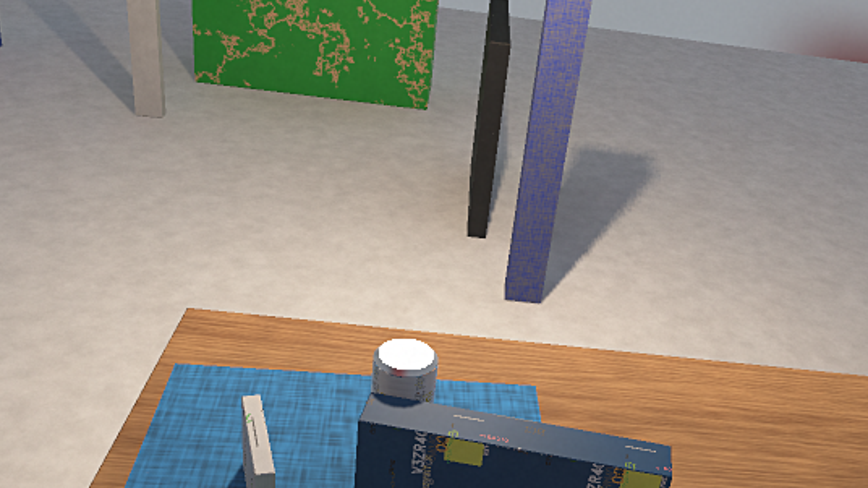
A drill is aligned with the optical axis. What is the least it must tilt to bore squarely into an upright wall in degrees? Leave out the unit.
27
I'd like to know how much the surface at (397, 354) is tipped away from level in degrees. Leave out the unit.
0
